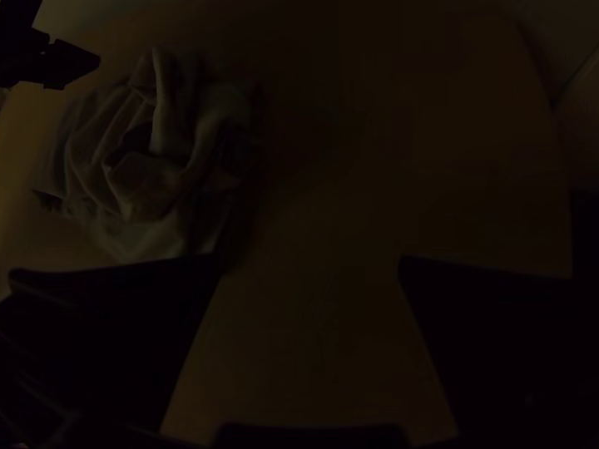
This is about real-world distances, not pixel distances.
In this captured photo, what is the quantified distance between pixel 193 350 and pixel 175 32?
0.392 metres

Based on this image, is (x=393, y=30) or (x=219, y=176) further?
(x=393, y=30)

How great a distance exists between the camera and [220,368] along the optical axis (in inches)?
8.11

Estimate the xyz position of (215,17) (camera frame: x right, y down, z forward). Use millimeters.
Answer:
(-117, -273, 298)

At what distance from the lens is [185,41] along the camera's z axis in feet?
0.968

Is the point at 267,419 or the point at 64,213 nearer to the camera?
the point at 267,419

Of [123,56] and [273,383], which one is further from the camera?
[123,56]

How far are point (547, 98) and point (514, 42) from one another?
0.292ft

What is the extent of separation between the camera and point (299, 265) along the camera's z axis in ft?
0.703

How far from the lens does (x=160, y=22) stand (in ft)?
1.055

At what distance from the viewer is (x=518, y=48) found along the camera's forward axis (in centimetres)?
21.9

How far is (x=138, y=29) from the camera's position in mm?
330

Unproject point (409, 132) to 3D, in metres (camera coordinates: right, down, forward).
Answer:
(0.093, -0.076, 0.220)

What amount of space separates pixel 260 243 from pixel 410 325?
0.428 ft

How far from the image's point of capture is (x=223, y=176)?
20.3 centimetres

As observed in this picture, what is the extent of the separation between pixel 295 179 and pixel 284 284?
84 millimetres

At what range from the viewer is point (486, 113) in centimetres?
21.1
